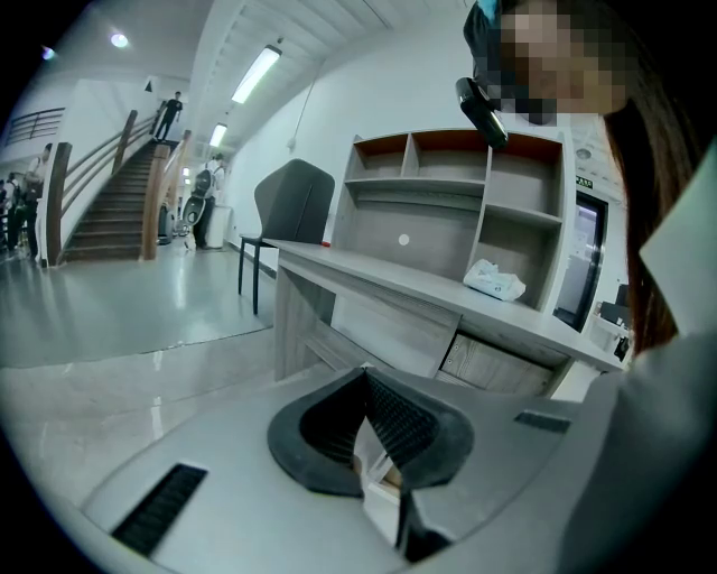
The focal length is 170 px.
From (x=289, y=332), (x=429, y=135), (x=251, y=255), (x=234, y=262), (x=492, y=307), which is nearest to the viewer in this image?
(x=492, y=307)

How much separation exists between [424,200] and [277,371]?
105.1cm

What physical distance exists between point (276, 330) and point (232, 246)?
2.874 metres

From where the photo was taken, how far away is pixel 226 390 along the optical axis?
0.601 metres

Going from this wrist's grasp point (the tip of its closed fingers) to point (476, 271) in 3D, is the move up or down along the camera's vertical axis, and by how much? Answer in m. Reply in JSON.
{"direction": "up", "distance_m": 0.092}

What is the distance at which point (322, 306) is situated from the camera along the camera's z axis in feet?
2.820

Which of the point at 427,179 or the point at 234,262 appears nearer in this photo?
the point at 427,179

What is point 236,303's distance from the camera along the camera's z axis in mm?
909

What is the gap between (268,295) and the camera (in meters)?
1.140

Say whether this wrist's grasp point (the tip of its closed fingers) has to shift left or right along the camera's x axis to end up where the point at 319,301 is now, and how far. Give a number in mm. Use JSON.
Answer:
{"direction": "left", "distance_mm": 213}

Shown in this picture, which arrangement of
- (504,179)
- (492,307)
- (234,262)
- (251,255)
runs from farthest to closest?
(251,255), (234,262), (504,179), (492,307)

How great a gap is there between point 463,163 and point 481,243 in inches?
13.28

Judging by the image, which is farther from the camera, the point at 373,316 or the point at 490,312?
the point at 373,316

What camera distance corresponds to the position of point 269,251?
1.585 metres

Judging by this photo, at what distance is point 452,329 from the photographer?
265 mm

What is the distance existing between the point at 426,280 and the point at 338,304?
645 mm

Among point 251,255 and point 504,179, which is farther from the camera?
point 251,255

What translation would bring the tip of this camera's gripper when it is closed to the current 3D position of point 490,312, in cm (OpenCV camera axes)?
(18.8, -1.2, 10.8)

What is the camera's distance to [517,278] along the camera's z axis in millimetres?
409

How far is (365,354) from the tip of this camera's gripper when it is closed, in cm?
64.3

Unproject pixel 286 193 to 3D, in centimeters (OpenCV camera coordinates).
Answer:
(-32.9, -40.7, 66.1)

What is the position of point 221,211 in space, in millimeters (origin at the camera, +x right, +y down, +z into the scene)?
(-2312, -1225, 2206)

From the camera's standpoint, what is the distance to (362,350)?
710 mm

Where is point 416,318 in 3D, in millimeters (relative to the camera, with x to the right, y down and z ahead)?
(104, 64, 305)

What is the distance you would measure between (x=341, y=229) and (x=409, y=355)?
69.1 centimetres

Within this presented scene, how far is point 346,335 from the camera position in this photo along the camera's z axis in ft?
3.086

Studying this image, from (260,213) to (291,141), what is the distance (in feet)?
3.917
